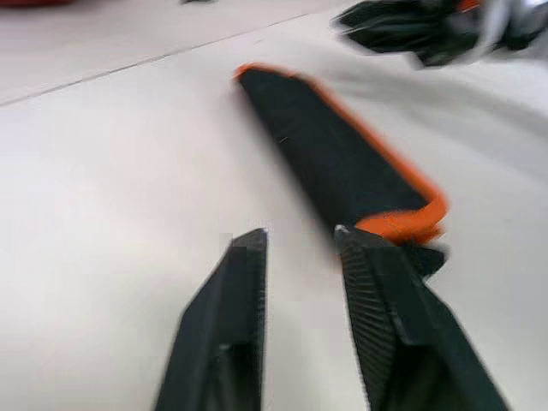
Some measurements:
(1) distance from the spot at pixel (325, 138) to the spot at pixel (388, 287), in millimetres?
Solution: 156 millimetres.
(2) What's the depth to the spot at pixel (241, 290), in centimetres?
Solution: 6.7 centimetres.
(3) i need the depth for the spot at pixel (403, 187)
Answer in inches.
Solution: 7.2 inches.
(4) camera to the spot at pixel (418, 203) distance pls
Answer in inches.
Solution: 6.9 inches.
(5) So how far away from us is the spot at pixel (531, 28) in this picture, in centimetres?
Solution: 26.5 centimetres.
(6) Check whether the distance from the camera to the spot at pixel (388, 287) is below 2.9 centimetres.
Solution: Nope.
